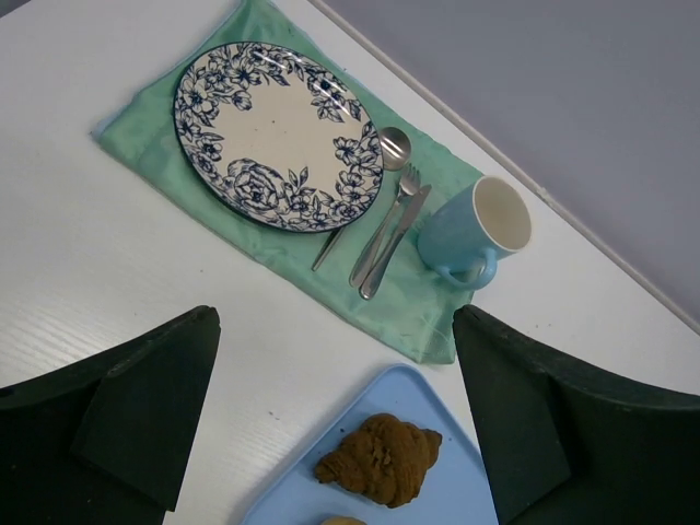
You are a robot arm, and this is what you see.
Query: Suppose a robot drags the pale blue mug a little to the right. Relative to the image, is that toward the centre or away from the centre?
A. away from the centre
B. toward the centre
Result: A
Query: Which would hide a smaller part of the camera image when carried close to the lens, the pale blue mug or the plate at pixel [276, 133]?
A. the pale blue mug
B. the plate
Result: A
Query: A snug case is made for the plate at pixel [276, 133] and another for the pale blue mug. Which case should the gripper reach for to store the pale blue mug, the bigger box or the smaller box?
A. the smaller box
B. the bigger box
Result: A
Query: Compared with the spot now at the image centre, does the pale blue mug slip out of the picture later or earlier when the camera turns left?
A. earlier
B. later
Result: A
